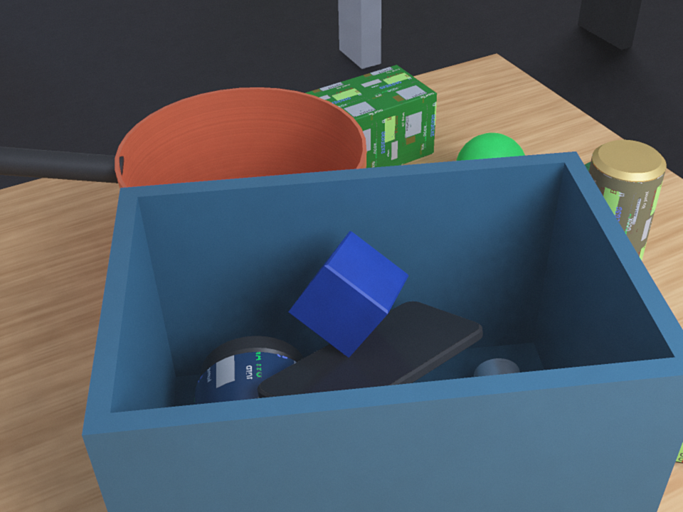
the phone @ 381,354 distance from viewpoint ... 53.7 cm.
the cube @ 349,294 distance from viewpoint ... 51.4 cm.
pixel 23,107 distance from viewpoint ... 240.2 cm.
pixel 653,6 distance from viewpoint ... 283.6 cm.
pixel 529,500 distance from viewpoint ... 46.8 cm.
pixel 494,215 distance from viewpoint ... 58.0 cm.
estimated depth of pixel 514,150 ... 77.2 cm.
